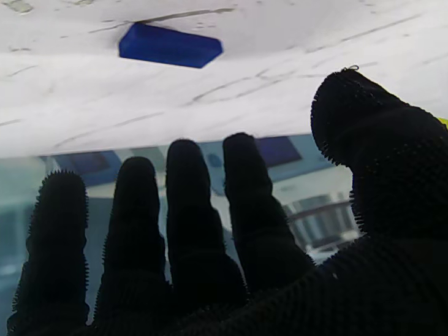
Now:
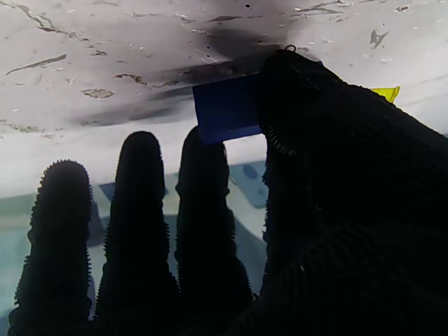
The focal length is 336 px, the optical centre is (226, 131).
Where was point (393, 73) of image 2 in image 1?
[304, 20]
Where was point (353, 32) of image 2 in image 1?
out of view
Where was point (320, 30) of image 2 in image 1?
out of view
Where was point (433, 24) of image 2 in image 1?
out of view
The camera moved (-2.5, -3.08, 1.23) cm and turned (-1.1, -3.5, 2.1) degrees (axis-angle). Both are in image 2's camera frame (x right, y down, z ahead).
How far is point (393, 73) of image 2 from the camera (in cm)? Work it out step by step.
In image 1: (304, 20)
Lens distortion: small
Corrected for the turn = (304, 20) rotated by (1.1, 3.5, -2.1) degrees = (322, 8)
Parallax in x = 322 - 393 = -71 px
Pixels from centre = 322 - 226 = 96 px
Depth = (focal length × move right - pixels from centre × move ahead) / parallax = (336 × (-2.5) - 96 × 1.23) / (-71) = (-840 - 118.08) / (-71) = -958.08 / (-71) = 13.5 cm
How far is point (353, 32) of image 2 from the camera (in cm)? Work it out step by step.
In image 1: out of view, so can't triangulate
Depth ≈ 9.2 cm
